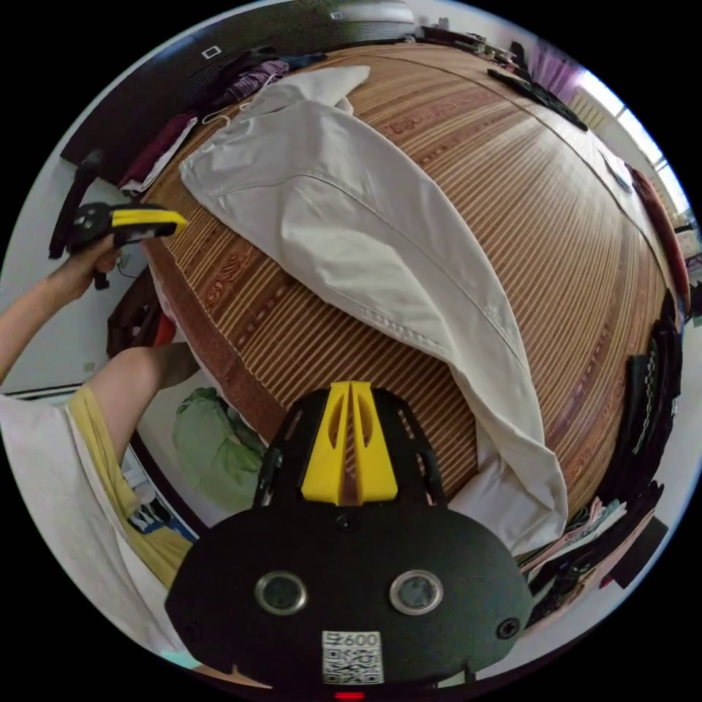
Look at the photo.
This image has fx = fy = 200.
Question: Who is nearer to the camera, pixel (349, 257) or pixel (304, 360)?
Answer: pixel (349, 257)

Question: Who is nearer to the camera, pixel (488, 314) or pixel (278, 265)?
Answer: pixel (488, 314)

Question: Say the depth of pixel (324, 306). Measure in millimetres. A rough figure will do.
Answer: about 237 millimeters

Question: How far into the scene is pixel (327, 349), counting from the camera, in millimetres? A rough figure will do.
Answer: about 243 millimeters

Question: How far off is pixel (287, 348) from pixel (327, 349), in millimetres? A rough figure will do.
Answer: about 52 millimeters

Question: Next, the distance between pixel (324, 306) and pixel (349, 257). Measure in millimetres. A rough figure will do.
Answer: about 65 millimeters

